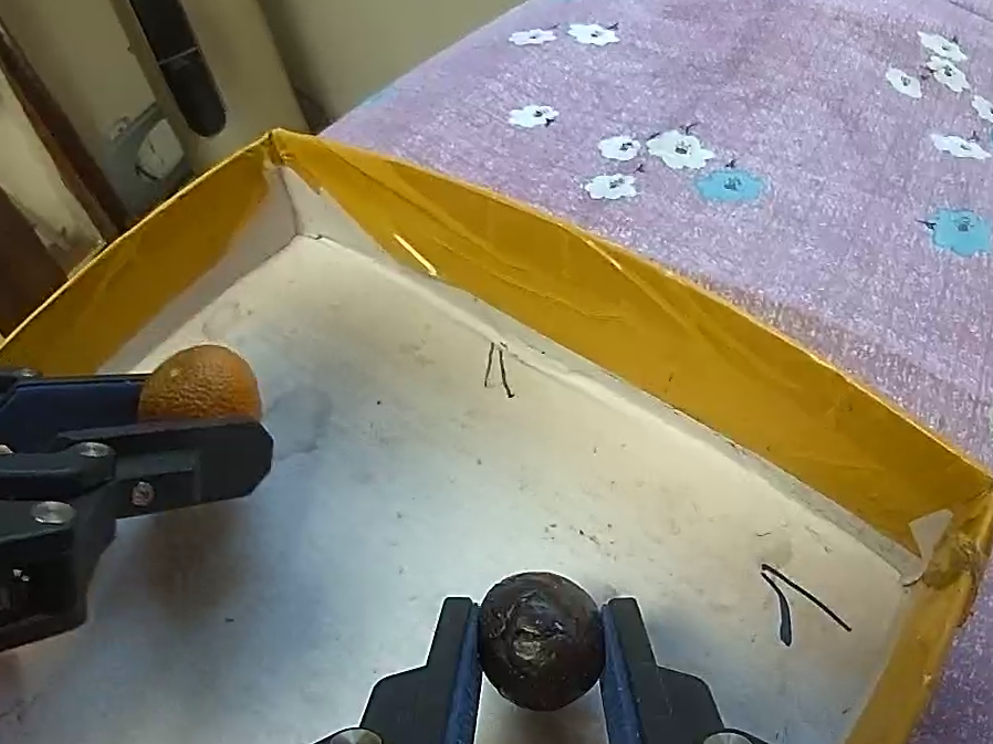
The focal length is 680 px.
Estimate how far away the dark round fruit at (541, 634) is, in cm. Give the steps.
Physical size ≈ 2.4 cm
Opposite edges: (541, 573), (541, 710)
Apparent size = 710 − 573 = 137 px
Distance = focal length × physical size / apparent size = 680 × 2.4 / 137 = 11.9 cm
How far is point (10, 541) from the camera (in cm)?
7.1
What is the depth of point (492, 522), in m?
0.155
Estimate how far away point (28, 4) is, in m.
1.157
